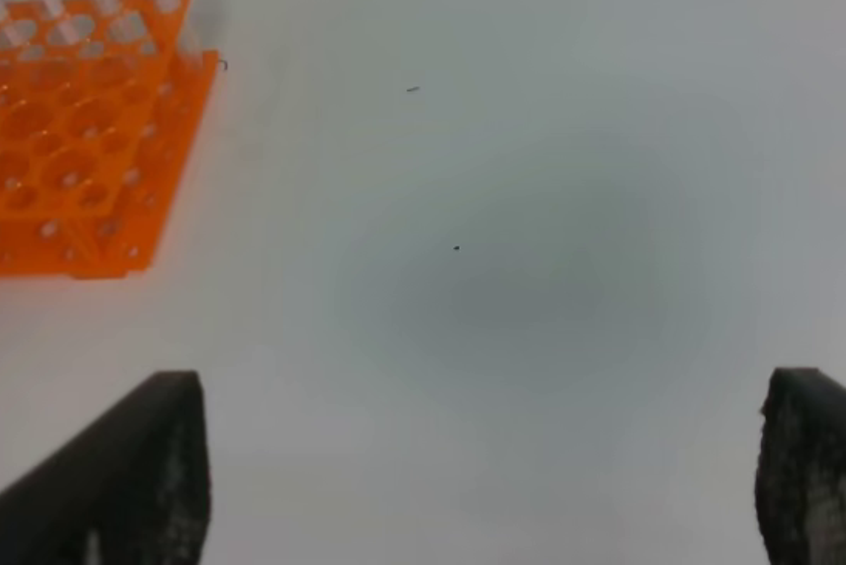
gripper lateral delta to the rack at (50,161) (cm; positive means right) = -20
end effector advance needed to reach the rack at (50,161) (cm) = 34
